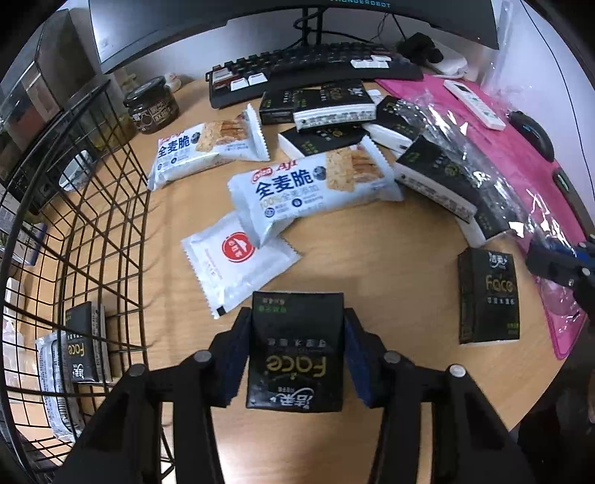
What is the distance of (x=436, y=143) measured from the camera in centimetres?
15.1

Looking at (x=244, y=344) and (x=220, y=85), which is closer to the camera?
(x=244, y=344)

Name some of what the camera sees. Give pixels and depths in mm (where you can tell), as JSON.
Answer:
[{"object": "white sachet", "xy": [238, 256], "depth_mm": 142}, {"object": "jar", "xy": [152, 105], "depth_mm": 199}, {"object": "wire basket", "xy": [74, 231]}, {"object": "black Face tissue pack", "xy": [295, 350], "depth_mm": 100}]

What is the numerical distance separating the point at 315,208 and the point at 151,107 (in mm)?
257

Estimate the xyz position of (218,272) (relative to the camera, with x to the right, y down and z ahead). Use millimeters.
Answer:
(-49, 12, 140)

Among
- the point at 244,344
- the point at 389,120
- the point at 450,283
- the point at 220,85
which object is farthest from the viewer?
the point at 220,85

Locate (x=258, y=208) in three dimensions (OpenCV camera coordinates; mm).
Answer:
(-22, -26, 131)

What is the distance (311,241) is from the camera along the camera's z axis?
5.85 inches

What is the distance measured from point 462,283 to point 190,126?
31.2 centimetres

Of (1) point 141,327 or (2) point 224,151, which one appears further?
(2) point 224,151

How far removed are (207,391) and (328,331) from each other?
6.1 centimetres

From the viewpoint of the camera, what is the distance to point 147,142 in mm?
227

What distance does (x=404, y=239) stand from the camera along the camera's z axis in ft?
0.47

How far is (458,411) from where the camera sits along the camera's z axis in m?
0.04

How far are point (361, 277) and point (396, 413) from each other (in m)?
0.09

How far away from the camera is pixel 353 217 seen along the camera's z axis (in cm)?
15.3

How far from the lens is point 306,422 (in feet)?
0.34

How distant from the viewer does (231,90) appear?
8.63 inches
